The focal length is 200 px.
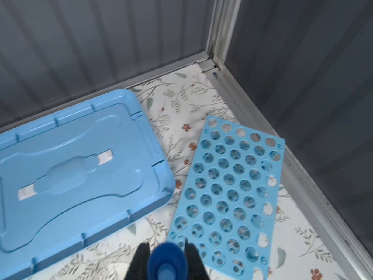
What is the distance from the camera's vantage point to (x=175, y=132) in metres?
0.401

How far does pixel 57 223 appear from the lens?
309mm

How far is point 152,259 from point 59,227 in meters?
0.313

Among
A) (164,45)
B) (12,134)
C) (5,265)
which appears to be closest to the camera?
(5,265)

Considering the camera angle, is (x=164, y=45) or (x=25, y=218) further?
(x=164, y=45)

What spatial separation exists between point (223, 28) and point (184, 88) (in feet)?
0.519

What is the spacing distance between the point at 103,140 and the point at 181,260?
0.343m

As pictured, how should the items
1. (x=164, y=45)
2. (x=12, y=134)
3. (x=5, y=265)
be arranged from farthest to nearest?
1. (x=164, y=45)
2. (x=12, y=134)
3. (x=5, y=265)

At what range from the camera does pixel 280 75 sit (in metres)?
0.396

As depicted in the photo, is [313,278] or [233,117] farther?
[233,117]

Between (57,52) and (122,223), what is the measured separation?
0.303 meters

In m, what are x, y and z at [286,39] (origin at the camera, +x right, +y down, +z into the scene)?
(0.164, -0.158, 0.356)

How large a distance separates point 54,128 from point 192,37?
352 mm

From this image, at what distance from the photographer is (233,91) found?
490mm

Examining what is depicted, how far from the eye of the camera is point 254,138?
35.2cm

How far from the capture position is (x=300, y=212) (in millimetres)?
351

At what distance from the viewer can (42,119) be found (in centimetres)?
37.4

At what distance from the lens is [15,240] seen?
293mm

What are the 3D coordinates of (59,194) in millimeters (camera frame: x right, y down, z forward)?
(-216, 87, 328)

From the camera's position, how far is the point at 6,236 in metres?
0.295

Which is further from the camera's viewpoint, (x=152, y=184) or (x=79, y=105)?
(x=79, y=105)

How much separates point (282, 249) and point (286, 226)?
34 mm

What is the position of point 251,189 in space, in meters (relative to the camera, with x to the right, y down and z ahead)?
(0.090, 0.066, 0.303)
